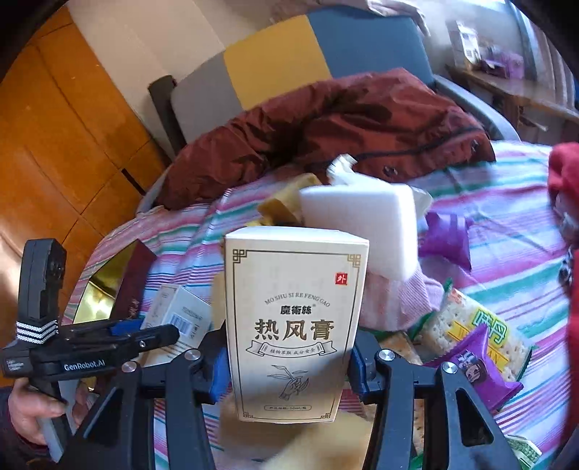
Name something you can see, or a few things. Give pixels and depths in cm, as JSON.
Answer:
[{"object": "maroon jacket", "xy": [325, 134], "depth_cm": 26.5}, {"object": "white sponge", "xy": [358, 221], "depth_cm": 13.3}]

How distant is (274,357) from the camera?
8.6 centimetres

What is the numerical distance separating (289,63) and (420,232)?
0.78 metres

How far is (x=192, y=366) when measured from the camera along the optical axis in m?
0.07

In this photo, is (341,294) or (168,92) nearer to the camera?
(341,294)

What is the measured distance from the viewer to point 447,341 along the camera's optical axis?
0.381ft

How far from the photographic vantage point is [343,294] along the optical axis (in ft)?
0.27

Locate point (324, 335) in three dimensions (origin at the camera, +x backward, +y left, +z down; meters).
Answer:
(-0.085, -0.014, 0.033)

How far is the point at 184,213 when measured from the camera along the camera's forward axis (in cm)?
41.0

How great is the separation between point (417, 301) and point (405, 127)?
22.9 centimetres

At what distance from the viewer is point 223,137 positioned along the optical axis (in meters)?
0.31

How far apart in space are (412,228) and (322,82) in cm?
29.4

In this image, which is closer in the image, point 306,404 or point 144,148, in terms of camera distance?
point 306,404

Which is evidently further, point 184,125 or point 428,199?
point 184,125

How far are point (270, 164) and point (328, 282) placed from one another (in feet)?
1.08

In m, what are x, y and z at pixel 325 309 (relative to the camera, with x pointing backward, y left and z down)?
(-0.083, -0.014, 0.021)

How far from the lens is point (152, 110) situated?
1031 mm

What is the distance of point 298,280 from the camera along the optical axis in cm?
8.1
